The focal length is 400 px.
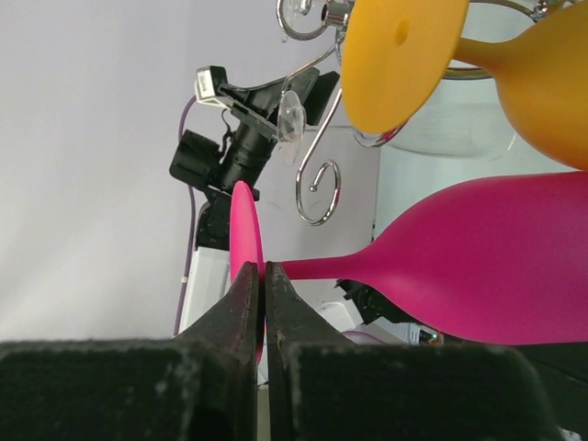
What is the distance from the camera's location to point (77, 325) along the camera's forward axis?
82.8 cm

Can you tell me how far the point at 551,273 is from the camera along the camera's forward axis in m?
0.16

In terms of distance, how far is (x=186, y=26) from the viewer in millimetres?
860

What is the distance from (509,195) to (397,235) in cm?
4.8

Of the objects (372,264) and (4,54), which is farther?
(4,54)

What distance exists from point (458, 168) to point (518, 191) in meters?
0.50

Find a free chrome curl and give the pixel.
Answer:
(338,190)

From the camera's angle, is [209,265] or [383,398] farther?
[209,265]

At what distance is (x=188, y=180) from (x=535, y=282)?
45.2 cm

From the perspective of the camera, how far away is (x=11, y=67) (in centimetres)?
77.3

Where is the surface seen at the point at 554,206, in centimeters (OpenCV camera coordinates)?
(10.4, -0.6, 16.6)

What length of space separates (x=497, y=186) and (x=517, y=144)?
1.369ft

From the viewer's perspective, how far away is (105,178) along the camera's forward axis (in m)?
0.83

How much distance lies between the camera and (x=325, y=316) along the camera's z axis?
2.071ft

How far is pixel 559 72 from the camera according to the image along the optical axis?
0.17 metres

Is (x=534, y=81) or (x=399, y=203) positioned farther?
(x=399, y=203)

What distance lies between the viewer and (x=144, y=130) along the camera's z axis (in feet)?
2.78

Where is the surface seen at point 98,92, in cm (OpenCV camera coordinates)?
(-42.1, -27.6, 81.9)
